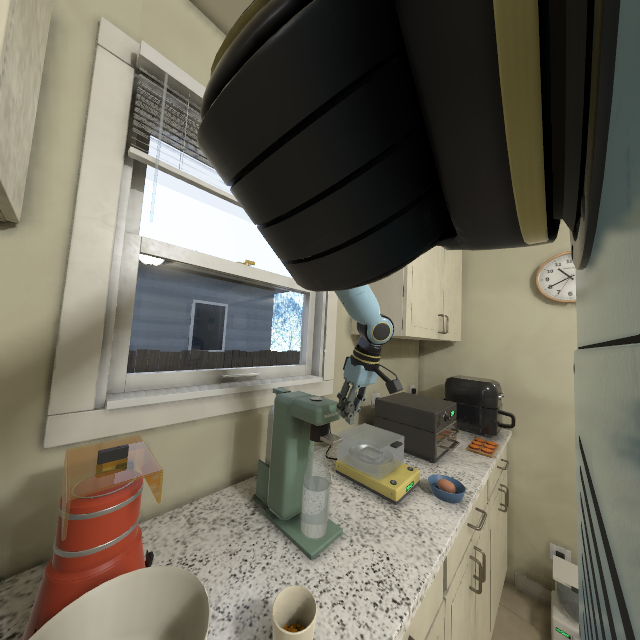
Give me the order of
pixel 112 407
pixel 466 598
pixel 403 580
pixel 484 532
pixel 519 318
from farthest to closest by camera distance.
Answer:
1. pixel 519 318
2. pixel 484 532
3. pixel 466 598
4. pixel 112 407
5. pixel 403 580

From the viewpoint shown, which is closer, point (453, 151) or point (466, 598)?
point (453, 151)

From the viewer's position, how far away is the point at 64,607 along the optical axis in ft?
1.202

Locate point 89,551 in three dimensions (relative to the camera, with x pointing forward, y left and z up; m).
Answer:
(0.387, 0.363, -0.365)

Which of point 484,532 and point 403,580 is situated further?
point 484,532

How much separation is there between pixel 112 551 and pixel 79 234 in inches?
25.17

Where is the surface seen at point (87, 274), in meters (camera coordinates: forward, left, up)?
(0.578, 0.546, 0.107)

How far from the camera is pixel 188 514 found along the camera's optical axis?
68.5 cm

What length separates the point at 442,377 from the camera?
6.114ft

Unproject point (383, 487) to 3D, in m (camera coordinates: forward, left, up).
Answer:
(0.796, -0.206, -0.543)

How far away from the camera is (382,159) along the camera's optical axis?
0.083 m

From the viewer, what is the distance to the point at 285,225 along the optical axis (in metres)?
0.102

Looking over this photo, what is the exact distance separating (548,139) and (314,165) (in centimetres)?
6.4

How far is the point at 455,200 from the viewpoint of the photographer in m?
0.090

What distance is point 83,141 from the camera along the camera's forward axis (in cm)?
58.7

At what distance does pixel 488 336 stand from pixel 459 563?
1322 millimetres

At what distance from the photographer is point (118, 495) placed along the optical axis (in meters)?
0.417

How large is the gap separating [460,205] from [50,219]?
2.677 feet

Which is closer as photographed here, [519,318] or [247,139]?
[247,139]

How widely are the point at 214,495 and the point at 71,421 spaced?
0.450 metres

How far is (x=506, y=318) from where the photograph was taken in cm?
162.7

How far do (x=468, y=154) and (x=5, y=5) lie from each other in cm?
60.0

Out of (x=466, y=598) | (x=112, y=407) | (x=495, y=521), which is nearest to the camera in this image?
(x=112, y=407)
